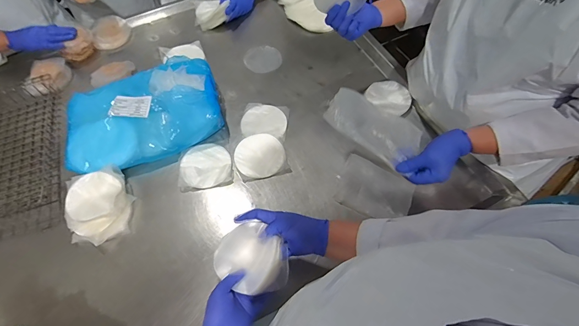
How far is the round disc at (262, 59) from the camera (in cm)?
98.2
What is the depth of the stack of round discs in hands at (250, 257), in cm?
52.6
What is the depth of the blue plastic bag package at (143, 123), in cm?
79.9
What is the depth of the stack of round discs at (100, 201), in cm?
72.7
